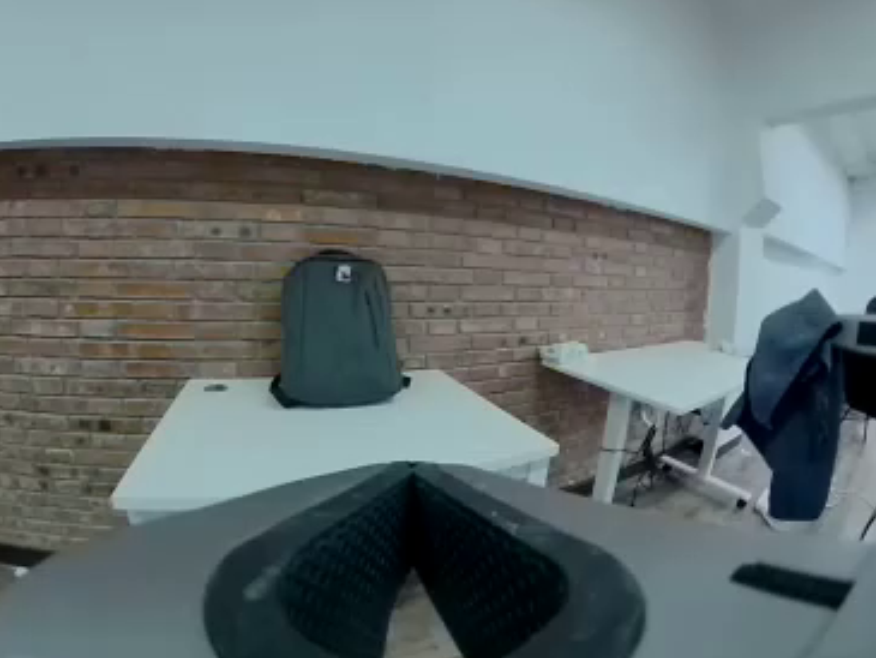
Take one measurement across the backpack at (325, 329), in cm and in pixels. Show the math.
Physical size ≈ 27.1 cm
Edge pixels: (284, 329), (392, 329)
Size in the image = 392 - 284 = 108 px
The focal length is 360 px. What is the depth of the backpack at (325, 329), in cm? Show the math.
Distance = focal length · physical size / size in the image = 360 · 27.1 / 108 = 90.3 cm
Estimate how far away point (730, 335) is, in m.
1.703
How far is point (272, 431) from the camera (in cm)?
70.1
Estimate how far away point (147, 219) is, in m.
0.909
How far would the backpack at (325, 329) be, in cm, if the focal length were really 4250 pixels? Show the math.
Distance = focal length · physical size / size in the image = 4250 · 27.1 / 108 = 1066.4 cm
